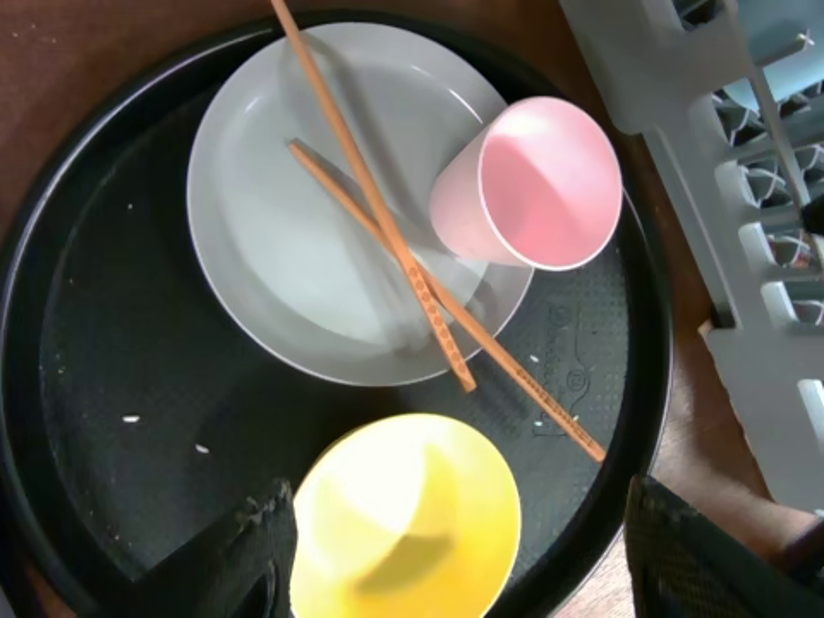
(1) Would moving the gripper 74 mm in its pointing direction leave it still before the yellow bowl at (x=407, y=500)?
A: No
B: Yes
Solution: B: Yes
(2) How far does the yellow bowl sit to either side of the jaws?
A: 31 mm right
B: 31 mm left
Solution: B: 31 mm left
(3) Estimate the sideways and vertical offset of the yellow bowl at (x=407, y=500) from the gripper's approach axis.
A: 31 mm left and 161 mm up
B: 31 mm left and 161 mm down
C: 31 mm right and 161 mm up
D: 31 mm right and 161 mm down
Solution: B: 31 mm left and 161 mm down
